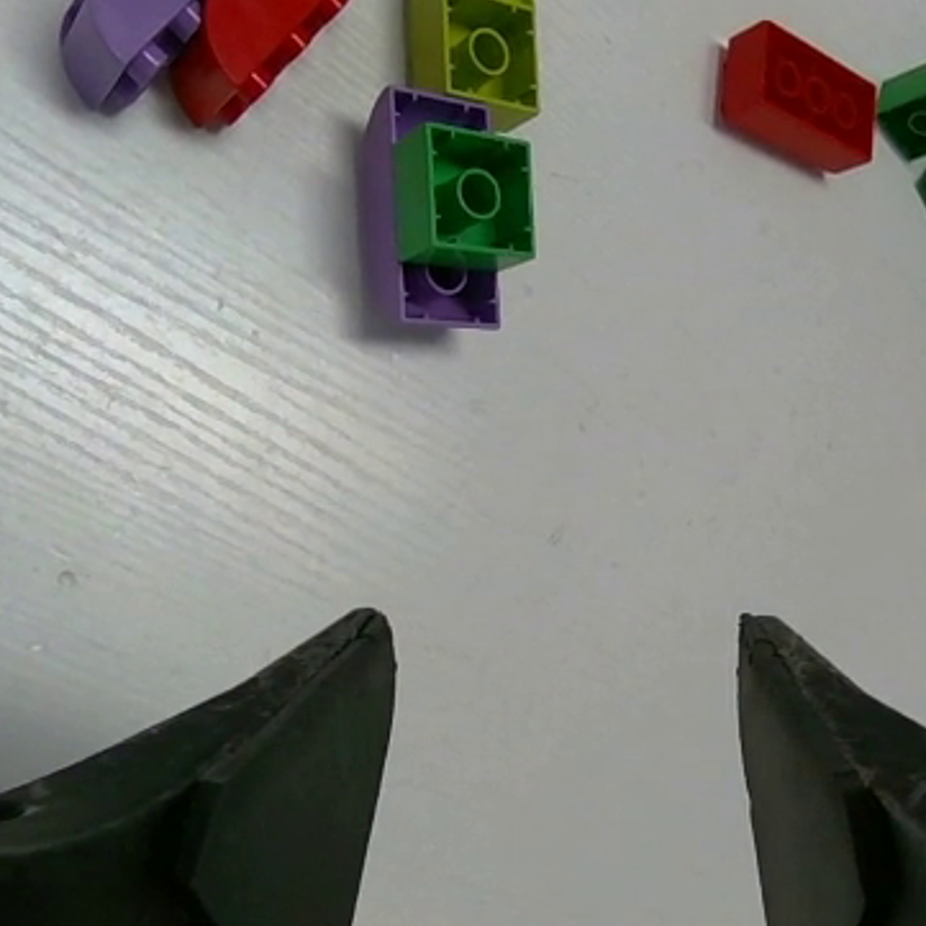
- If you packed items into a bag while scanning the picture left to right, would the square green brick at (460, 180) go in after the red lego at (791, 101)?
a: no b: yes
- a: no
- Should a gripper that must stay clear of the red lego at (791, 101) avoid moving left from the square green brick at (460, 180), as seen by the camera?
a: no b: yes
- a: no
- If the image is covered over from the top downward, is the yellow-green lego at (473, 14) hidden before the square green brick at (460, 180)?
a: yes b: no
- a: yes
